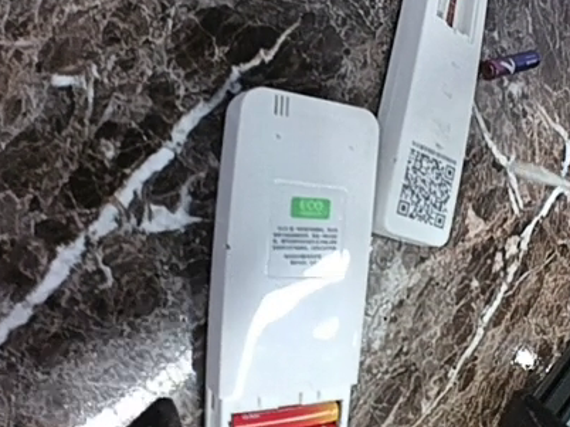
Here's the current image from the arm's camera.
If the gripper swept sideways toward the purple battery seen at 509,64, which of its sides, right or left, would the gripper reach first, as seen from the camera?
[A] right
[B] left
[B]
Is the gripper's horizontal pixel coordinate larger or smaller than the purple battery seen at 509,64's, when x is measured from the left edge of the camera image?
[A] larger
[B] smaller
[B]
